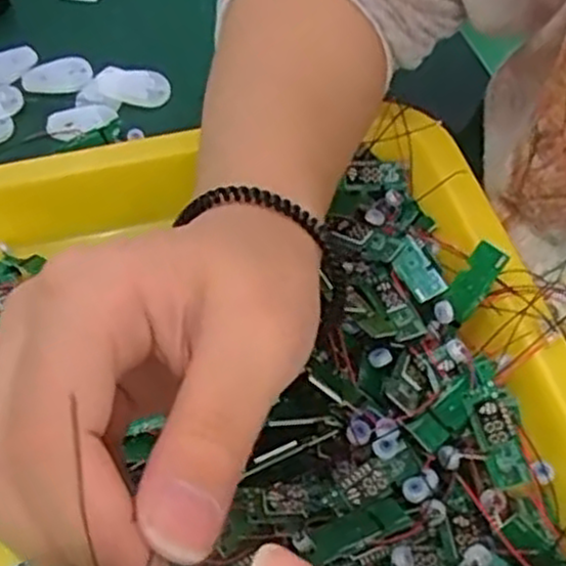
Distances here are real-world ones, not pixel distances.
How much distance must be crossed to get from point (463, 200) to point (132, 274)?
191mm

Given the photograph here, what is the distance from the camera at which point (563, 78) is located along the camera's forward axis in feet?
0.867

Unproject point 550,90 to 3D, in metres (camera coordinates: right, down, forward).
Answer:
(0.089, -0.065, 0.271)

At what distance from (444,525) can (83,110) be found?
10.08 inches

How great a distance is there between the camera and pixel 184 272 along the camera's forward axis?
0.164 m

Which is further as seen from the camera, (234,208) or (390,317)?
(390,317)

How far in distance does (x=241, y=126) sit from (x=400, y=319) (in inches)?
3.65

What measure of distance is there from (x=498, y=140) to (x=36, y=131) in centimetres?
21.8

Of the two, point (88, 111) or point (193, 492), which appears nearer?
point (193, 492)

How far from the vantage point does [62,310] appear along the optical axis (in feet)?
0.478

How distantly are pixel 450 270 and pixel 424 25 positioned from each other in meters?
0.100

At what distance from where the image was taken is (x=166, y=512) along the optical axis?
0.132 metres

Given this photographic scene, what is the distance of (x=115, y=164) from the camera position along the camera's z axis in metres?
0.323

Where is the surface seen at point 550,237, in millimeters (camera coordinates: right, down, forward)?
(105, -17, 314)

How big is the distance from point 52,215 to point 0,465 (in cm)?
20.2

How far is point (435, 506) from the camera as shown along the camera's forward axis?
10.00 inches

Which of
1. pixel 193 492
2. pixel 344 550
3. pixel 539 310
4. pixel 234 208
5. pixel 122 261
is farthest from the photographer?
pixel 539 310

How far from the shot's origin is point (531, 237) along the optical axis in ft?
1.069

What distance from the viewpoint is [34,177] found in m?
0.318

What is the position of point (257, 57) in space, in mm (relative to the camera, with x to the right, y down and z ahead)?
(-10, -81, 279)

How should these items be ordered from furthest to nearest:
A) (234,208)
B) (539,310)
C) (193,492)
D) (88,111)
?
(88,111), (539,310), (234,208), (193,492)

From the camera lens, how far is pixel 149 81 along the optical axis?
387 millimetres
